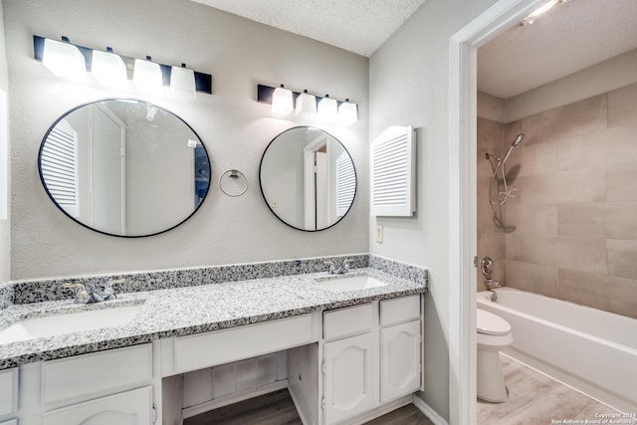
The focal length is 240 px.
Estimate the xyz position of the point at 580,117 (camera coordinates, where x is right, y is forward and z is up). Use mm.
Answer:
(2246, 2094, 810)

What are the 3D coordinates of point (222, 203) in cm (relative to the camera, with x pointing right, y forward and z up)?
(-59, 150, 5)

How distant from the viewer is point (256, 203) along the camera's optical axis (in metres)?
1.59

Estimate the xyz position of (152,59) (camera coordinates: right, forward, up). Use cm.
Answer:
(-92, 135, 85)

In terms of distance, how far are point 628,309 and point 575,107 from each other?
165 cm

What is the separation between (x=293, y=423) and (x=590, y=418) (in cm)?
173

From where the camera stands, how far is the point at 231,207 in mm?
1523

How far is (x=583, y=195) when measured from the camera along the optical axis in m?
2.07

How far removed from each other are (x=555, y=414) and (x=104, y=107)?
10.1ft

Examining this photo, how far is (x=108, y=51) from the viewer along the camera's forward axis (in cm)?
122

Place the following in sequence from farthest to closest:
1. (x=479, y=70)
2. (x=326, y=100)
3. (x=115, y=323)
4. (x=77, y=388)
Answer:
(x=479, y=70)
(x=326, y=100)
(x=115, y=323)
(x=77, y=388)

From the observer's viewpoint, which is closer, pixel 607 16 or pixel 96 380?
pixel 96 380

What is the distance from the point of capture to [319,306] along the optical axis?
115cm

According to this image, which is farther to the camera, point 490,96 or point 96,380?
point 490,96

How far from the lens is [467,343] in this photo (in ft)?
4.07

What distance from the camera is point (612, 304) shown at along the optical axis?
190 centimetres

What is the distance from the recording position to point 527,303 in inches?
93.6

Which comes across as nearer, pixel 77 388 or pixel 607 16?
pixel 77 388

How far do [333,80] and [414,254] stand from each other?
1359mm

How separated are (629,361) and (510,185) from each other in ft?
5.39

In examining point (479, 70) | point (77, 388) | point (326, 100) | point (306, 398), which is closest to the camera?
point (77, 388)

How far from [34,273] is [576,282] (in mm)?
3700

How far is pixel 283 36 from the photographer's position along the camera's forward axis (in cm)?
165
